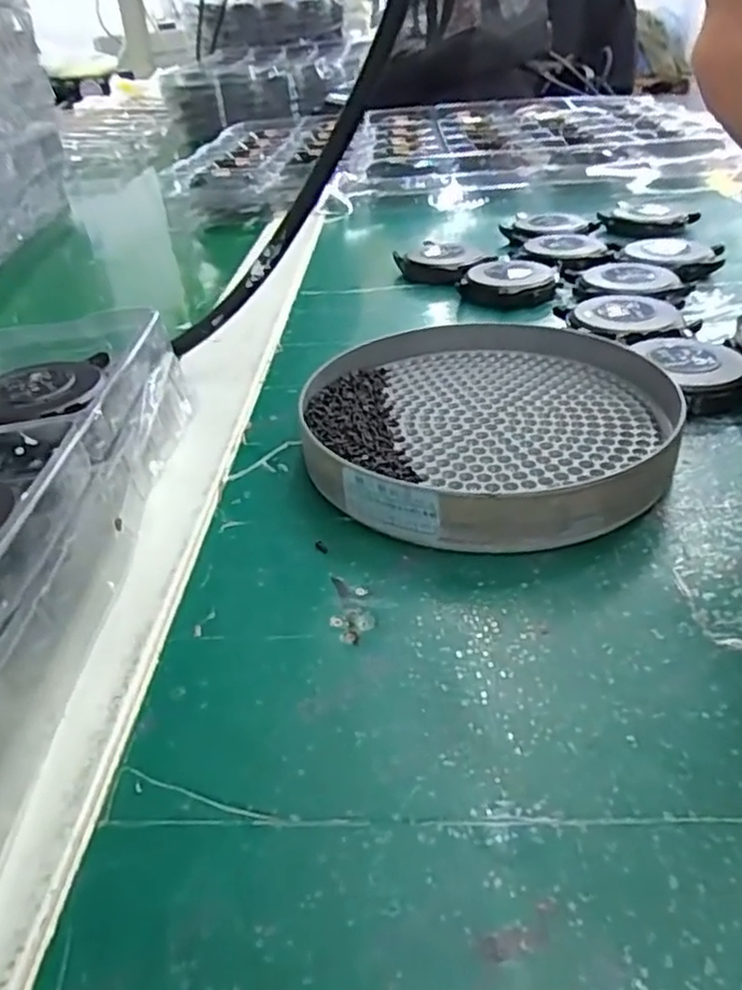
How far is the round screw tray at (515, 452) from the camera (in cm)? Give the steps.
Edge pixels: (298, 425), (681, 442)
Actual span ≈ 12.1 cm
Apparent span = √((681 - 298)² + (442 - 425)²) = 383 px
Focal length ≈ 690 px
Depth = focal length · actual span / apparent span = 690 · 12.1 / 383 = 21.8 cm
